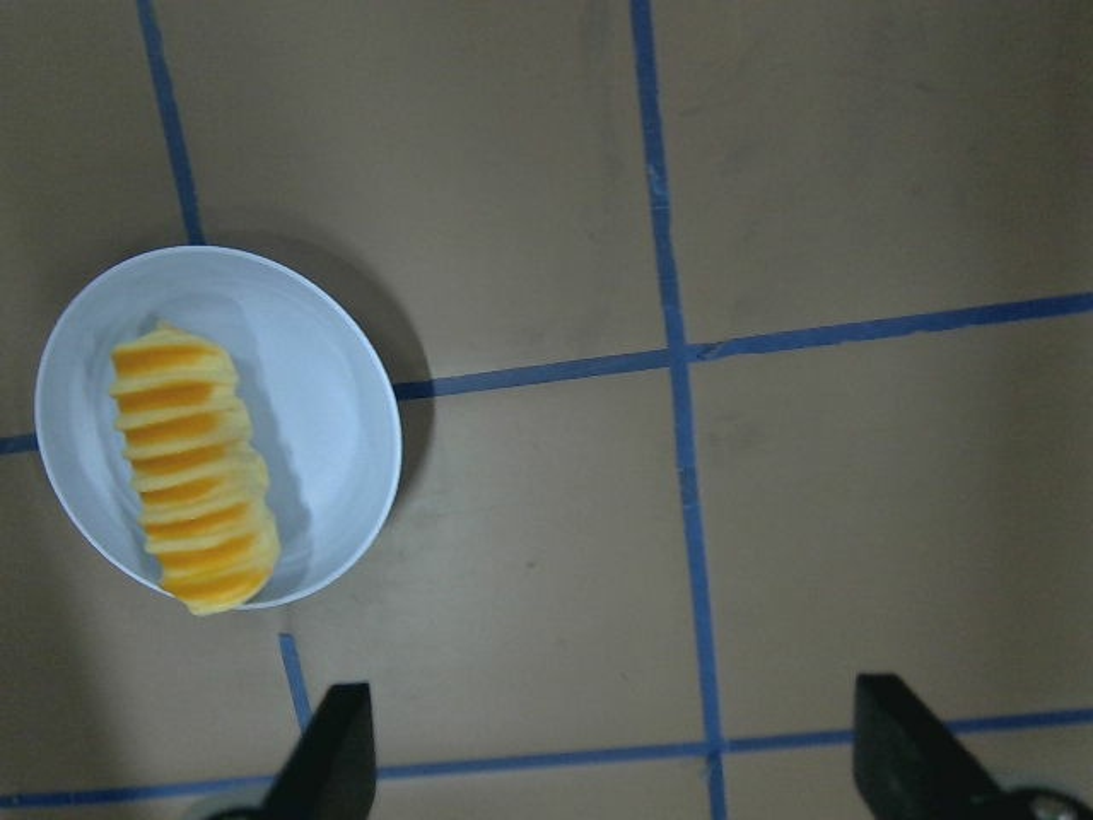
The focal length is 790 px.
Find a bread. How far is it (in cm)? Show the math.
Position in the image: (193, 470)
Endpoints: (164, 326), (229, 610)
Apparent span = sqrt((229 - 164)^2 + (610 - 326)^2) = 291 px
Actual span ≈ 15.3 cm
Depth = focal length * actual span / apparent span = 790 * 15.3 / 291 = 41.5 cm
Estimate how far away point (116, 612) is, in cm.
48.1
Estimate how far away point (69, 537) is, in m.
0.47
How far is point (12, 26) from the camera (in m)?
0.40
